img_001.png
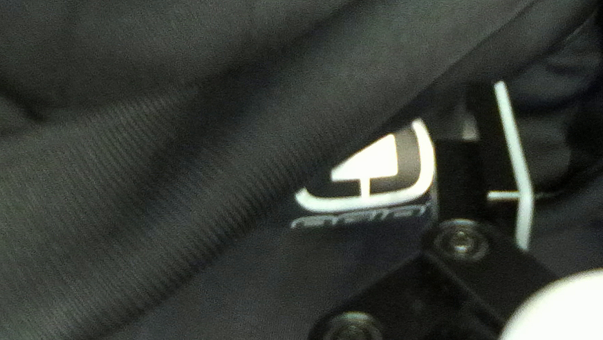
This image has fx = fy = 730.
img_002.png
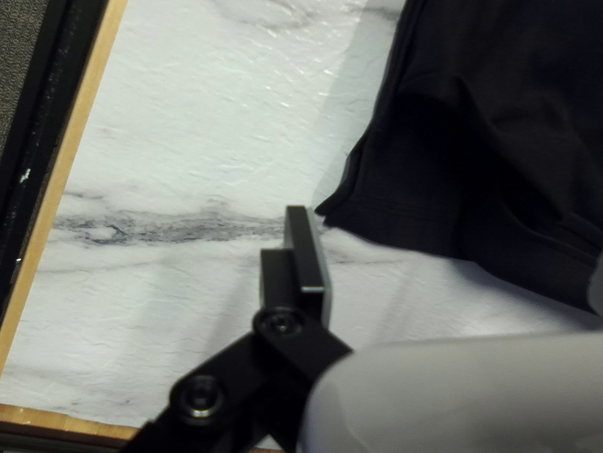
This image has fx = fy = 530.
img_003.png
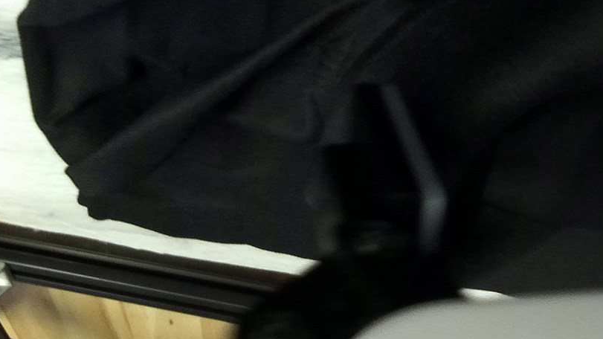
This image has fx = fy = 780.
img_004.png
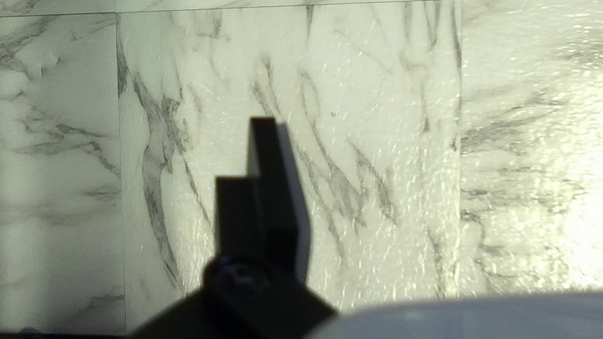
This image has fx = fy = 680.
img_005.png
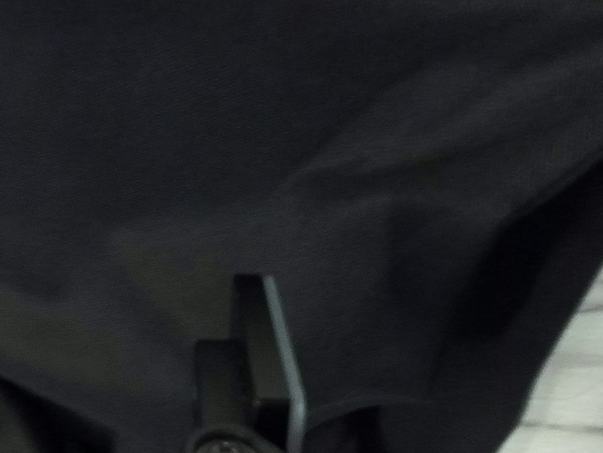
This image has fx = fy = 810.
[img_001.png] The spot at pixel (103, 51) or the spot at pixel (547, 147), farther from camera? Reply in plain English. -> It's the spot at pixel (547, 147).
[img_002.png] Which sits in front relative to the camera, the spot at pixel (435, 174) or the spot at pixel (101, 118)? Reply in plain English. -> The spot at pixel (101, 118) is closer to the camera.
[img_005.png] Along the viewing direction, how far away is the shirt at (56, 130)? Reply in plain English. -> I'd estimate 21.7 cm.
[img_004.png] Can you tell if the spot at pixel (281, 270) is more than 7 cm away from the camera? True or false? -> true
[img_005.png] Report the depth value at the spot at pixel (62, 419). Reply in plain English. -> It's 32.7 cm away.
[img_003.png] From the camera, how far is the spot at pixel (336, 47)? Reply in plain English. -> The depth is 20.1 cm.
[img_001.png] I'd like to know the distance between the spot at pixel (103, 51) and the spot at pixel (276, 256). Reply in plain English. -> Roughly 8.5 cm.
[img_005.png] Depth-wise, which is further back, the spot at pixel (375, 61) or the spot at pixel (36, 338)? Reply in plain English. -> The spot at pixel (36, 338) is the more distant one.
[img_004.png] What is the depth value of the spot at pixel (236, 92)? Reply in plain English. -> Around 62.3 cm.
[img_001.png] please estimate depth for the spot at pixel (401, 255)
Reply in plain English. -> That's 22.2 cm.
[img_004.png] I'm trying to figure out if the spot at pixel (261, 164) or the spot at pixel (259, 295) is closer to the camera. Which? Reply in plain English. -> The spot at pixel (259, 295), I think.
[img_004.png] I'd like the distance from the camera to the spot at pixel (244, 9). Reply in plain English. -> The camera is 61.5 cm from the spot at pixel (244, 9).
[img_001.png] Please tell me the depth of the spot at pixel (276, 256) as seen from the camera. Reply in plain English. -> Maybe 21.9 cm.
